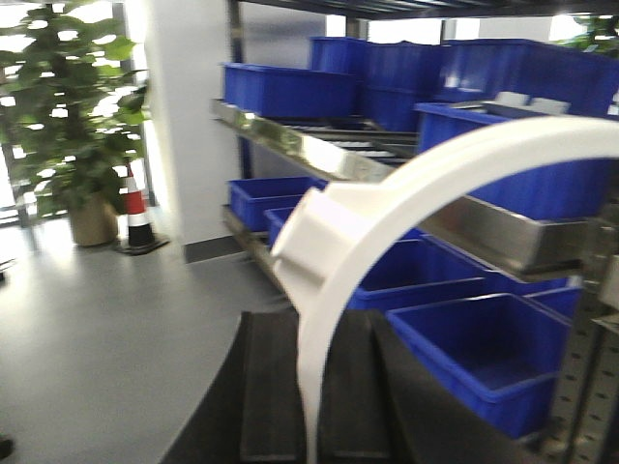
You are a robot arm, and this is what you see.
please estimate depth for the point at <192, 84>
2.31 m
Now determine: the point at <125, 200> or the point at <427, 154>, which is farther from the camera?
the point at <125, 200>
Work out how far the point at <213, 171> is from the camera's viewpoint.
2.50 m
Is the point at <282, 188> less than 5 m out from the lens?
yes
